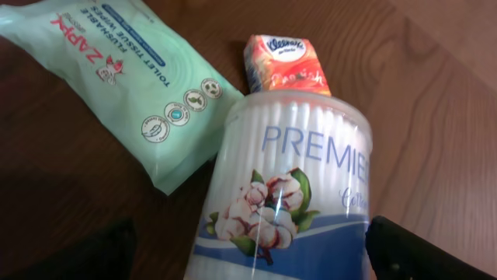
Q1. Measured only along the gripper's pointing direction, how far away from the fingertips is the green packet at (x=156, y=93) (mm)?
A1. About 63 mm.

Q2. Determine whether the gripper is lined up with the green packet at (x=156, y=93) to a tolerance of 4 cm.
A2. No.

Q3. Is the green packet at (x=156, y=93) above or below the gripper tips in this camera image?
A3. Above.

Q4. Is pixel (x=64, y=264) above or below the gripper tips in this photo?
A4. Below.

